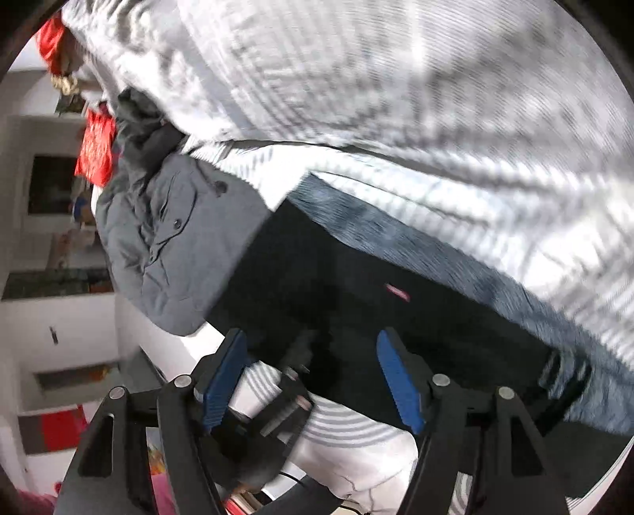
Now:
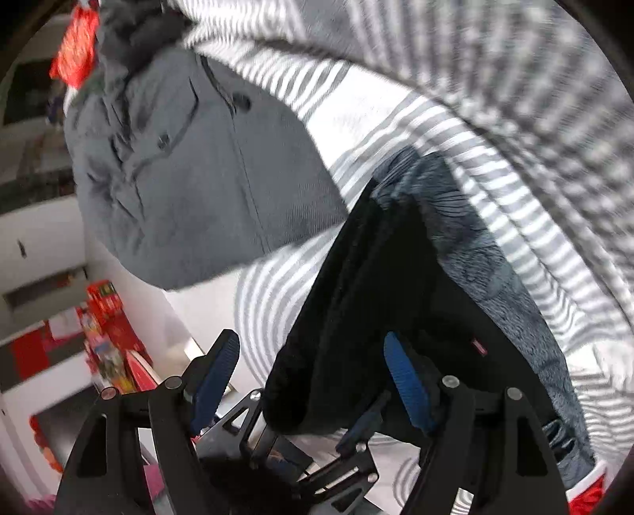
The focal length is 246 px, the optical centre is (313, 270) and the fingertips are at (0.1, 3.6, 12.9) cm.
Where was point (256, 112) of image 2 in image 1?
[230, 191]
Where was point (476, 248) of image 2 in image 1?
[365, 221]
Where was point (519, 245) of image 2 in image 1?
[396, 202]
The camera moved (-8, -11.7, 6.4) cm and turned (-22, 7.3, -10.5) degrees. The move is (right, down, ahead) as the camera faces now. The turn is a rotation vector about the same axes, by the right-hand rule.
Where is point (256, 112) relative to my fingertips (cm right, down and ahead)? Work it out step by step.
Match in image 1: (230, 191)
Lens distortion: too large to triangulate
Depth by eye ≈ 20.6 cm
Right of the camera ≈ -5.8 cm
Down from the camera ≈ -16.0 cm
Offset = (right, down, depth) - fingertips = (-5.8, -16.0, 20.6) - (0.1, 3.6, 12.9) = (-5.9, -19.6, 7.7) cm
Would the fingertips close on that exact spot? no
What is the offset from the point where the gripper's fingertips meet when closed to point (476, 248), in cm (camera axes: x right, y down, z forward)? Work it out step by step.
Match in image 1: (365, 221)
Lens distortion: large, but it has little effect on this depth
With the camera's turn undone = (365, 221) rotated by (22, -7.3, 10.5) degrees = (357, 121)
Shift in y = 121 - 248 = -127 px
Pixels from centre = 121 - 270 = -149 px
Depth = (focal length · move down - pixels from centre · move ahead) / shift = (246 · (-11.7) - (-149) · 6.4) / (-127) = (-2878.2 - (-953.6)) / (-127) = -1924.6 / (-127) = 15.2 cm
Right of the camera ≈ 12.0 cm
Down from the camera ≈ -1.6 cm
Offset = (right, down, depth) - fingertips = (12.0, -1.6, 15.2) - (0.1, 3.6, 12.9) = (11.9, -5.2, 2.3) cm
Would the fingertips close on that exact spot? no
